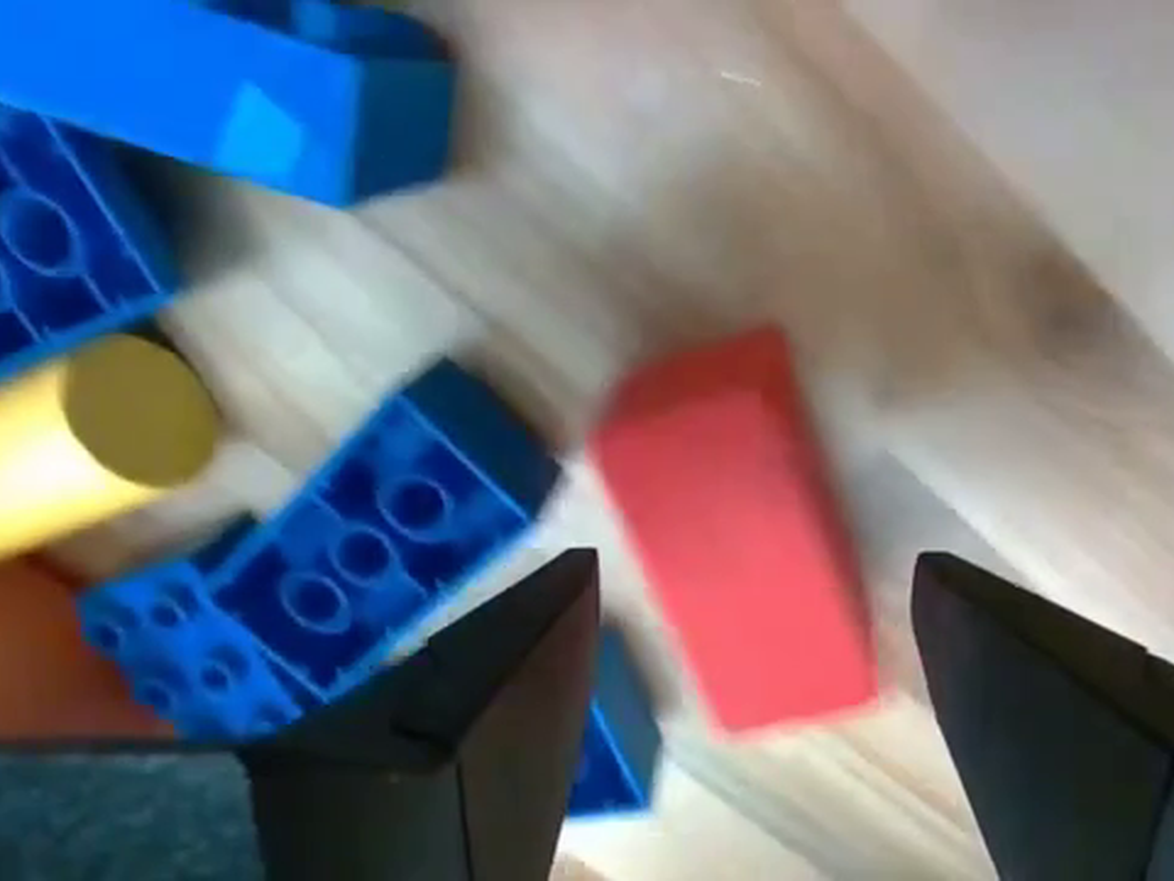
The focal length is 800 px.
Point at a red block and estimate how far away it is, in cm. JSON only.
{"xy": [739, 529], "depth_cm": 11.8}
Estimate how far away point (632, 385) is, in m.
0.132
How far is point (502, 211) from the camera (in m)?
0.132
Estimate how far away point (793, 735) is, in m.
0.172
